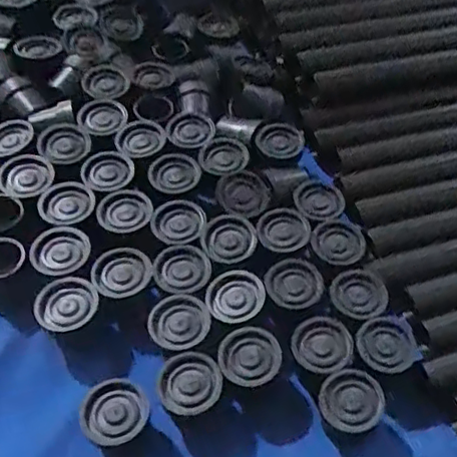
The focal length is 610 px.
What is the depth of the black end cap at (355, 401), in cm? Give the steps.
Edges: (317, 401), (385, 401)
Actual size ≈ 3.8 cm
Apparent size = 385 - 317 = 68 px
Distance = focal length * actual size / apparent size = 610 * 3.8 / 68 = 34.1 cm
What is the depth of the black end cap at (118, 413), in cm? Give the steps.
Edges: (79, 413), (149, 413)
Actual size ≈ 3.8 cm
Apparent size = 149 - 79 = 70 px
Distance = focal length * actual size / apparent size = 610 * 3.8 / 70 = 33.1 cm
